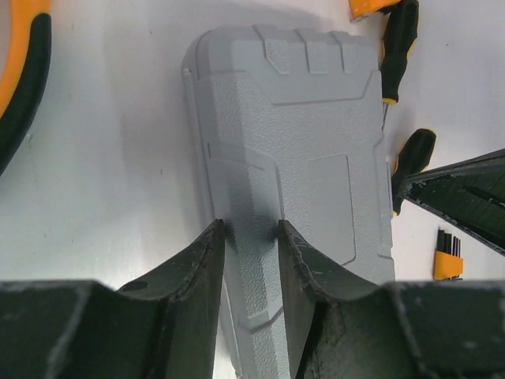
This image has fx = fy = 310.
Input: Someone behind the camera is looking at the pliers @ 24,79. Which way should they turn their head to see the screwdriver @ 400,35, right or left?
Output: right
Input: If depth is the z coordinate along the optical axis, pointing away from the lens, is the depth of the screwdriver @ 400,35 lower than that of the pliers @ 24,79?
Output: no
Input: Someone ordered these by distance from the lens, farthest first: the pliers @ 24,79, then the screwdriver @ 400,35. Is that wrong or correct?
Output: wrong
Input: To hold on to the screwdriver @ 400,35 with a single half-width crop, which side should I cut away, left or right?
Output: left
